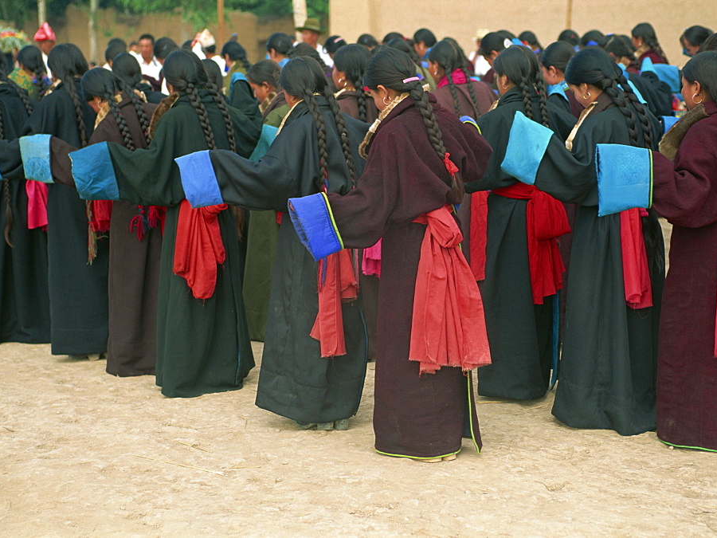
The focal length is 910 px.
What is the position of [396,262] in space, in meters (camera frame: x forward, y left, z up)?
(4.20, -0.18, 0.03)

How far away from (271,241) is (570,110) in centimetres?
239

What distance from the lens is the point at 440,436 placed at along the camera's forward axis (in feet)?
13.7

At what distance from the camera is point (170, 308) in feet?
17.4

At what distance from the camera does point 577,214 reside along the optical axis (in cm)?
473

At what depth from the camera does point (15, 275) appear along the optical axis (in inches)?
265

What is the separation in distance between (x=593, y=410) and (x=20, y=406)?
3.18m

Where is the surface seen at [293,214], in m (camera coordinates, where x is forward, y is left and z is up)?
(4.09, 0.29, 0.24)

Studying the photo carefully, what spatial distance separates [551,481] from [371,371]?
2253 mm

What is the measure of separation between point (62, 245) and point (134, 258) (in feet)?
2.50

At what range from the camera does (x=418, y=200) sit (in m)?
4.05

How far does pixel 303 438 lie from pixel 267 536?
1.22m

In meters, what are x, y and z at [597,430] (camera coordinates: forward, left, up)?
(4.64, -1.23, -0.83)

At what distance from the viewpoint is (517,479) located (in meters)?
3.96

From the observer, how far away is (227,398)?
5.34 m

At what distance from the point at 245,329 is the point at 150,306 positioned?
728mm

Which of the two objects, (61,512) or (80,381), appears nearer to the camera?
(61,512)

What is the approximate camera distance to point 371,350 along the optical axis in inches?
253

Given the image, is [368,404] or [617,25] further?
[617,25]

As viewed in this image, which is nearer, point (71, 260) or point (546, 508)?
point (546, 508)

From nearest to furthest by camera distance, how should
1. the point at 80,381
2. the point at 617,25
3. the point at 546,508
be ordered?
the point at 546,508
the point at 80,381
the point at 617,25

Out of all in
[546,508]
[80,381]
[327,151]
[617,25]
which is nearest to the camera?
[546,508]

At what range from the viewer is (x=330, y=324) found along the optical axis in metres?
4.53
